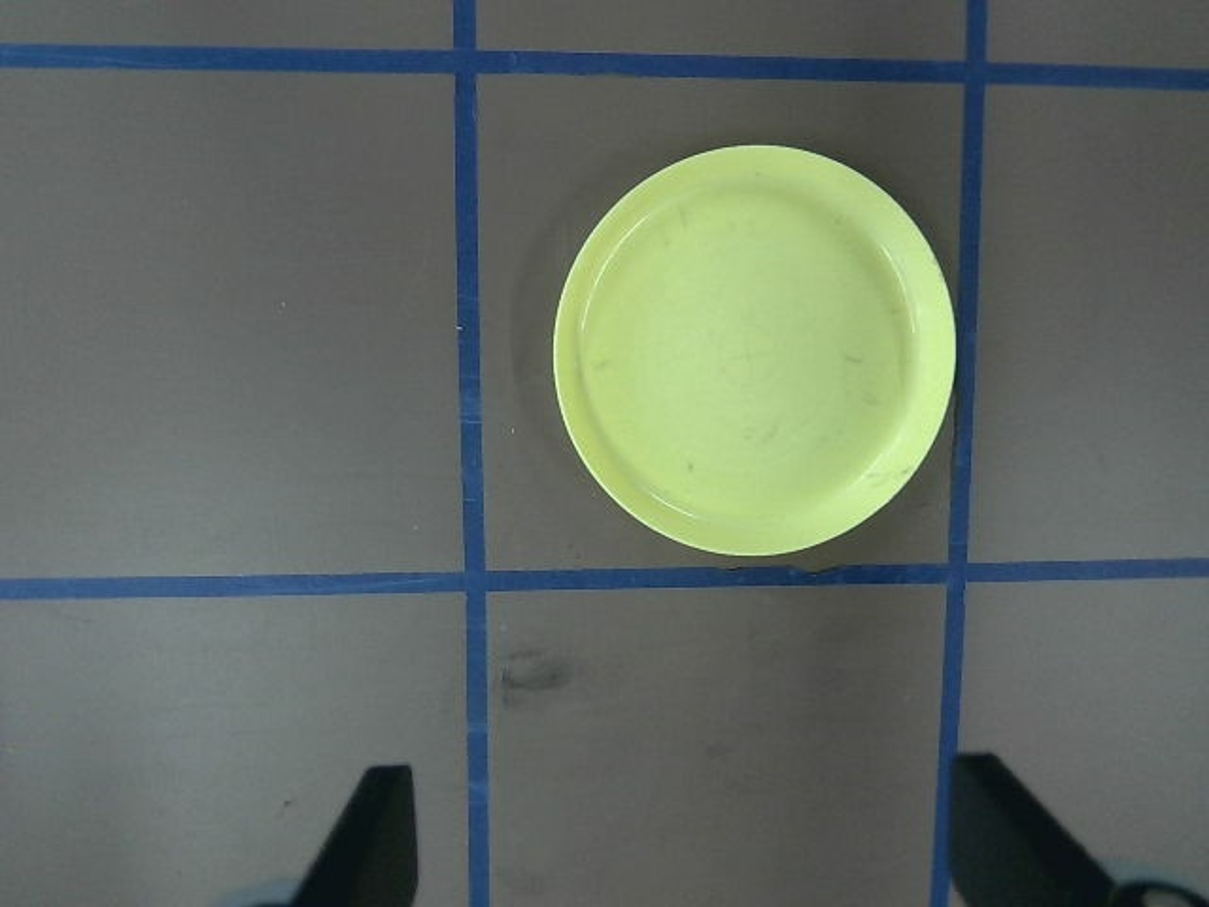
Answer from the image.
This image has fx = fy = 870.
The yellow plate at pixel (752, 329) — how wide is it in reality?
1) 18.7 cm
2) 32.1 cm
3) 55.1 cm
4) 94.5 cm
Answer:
1)
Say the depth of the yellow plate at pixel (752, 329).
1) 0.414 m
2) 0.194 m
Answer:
1)
